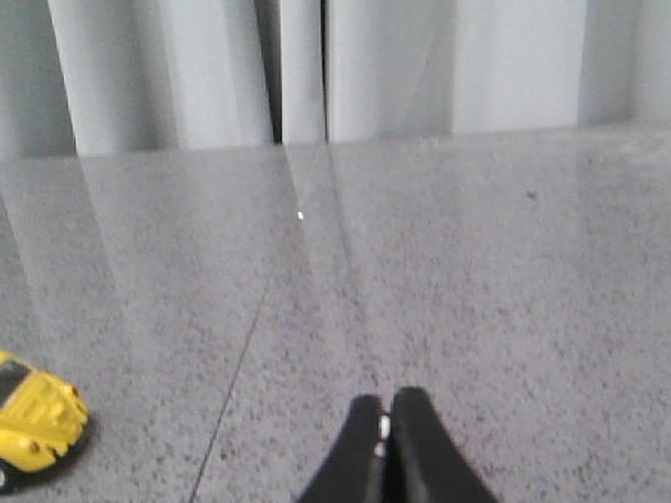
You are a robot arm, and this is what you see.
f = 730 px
1. From where the camera sits, does the spot at pixel (394, 155) lie nearer than the spot at pixel (28, 122)?
yep
2. Say whether the spot at pixel (251, 490) sits closer to the lens than the spot at pixel (337, 445) does.
nope
3. What is the direct line distance between the spot at pixel (28, 122) and the spot at pixel (354, 285)?
19.1in
4. How far apart are the spot at pixel (297, 460) and the spot at pixel (475, 379) in real space, point to point?
3.3in
5. Measure the straight-line distance from the spot at pixel (394, 155) to the spot at pixel (251, 490).
16.7in
6. Give the depth of the spot at pixel (297, 460) relative to the camera.
10.5in
7. What distance is the spot at pixel (475, 379) from the camera at?
11.9in
